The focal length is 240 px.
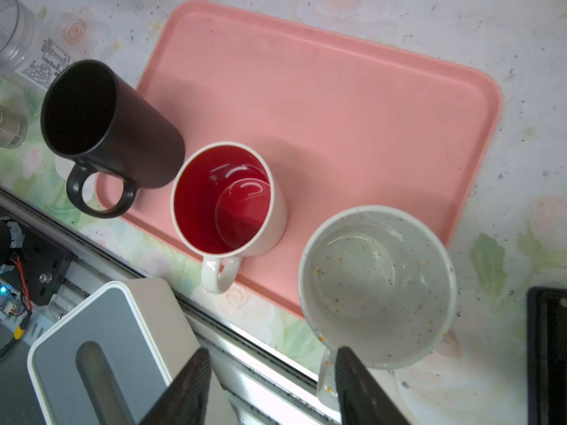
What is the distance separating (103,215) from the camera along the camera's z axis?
0.234 meters

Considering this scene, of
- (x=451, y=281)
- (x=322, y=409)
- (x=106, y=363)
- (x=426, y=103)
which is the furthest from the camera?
(x=426, y=103)

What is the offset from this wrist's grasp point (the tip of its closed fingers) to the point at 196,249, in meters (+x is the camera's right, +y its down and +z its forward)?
(-0.060, -0.029, 0.084)

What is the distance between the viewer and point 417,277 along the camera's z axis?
17.4cm

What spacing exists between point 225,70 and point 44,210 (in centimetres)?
29.7

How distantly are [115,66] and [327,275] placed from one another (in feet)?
1.245

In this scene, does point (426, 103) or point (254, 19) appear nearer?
point (426, 103)

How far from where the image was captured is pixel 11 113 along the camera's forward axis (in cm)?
32.0

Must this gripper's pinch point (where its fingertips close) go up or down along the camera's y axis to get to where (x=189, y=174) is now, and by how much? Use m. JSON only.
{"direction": "up", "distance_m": 0.084}

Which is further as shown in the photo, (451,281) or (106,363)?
(106,363)

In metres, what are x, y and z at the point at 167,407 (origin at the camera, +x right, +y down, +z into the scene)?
(-0.032, 0.049, 0.061)

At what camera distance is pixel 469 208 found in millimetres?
232

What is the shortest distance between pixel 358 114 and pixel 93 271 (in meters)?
0.359

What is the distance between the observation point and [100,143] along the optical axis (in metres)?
0.186

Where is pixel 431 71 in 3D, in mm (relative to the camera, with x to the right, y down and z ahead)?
(147, -131, 253)

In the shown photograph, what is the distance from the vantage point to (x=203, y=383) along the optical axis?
0.252 ft

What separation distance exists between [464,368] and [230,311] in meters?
0.222

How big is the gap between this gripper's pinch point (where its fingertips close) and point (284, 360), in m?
0.166

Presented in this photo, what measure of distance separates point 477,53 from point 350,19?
133mm

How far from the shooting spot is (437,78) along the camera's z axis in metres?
0.253

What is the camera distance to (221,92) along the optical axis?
28.9 cm

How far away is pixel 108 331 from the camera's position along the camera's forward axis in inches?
7.82

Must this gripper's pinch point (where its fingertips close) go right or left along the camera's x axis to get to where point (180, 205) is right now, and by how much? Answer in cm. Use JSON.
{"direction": "left", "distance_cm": 7.9}

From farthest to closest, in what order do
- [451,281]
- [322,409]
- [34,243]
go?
[34,243]
[322,409]
[451,281]

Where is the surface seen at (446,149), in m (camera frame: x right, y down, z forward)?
(0.156, -0.056, 0.240)

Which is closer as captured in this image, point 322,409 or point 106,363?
point 106,363

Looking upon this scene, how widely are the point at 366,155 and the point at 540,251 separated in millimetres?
167
